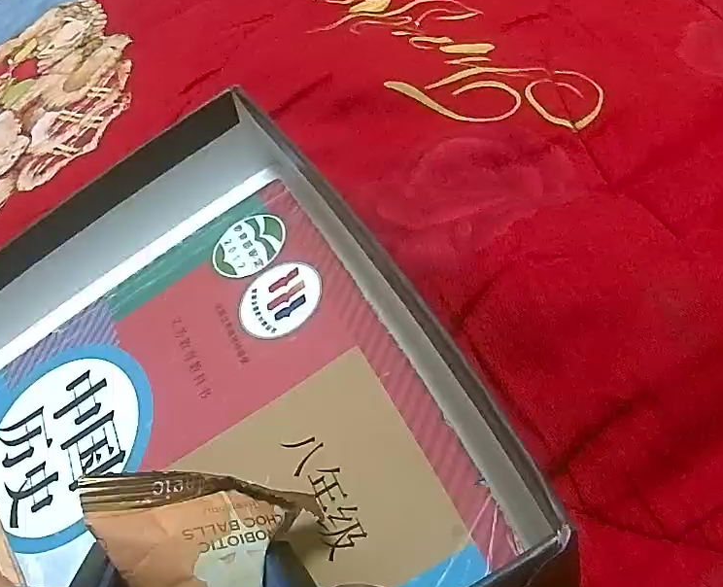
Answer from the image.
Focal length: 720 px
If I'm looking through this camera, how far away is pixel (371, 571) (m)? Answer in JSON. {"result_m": 0.171}
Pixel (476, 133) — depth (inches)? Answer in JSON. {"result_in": 10.1}
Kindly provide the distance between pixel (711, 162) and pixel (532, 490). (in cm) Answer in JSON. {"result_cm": 13.5}
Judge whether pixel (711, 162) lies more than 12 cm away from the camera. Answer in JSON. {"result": true}
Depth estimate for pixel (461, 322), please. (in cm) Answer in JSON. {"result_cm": 20.2}
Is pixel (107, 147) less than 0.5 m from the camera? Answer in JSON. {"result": true}
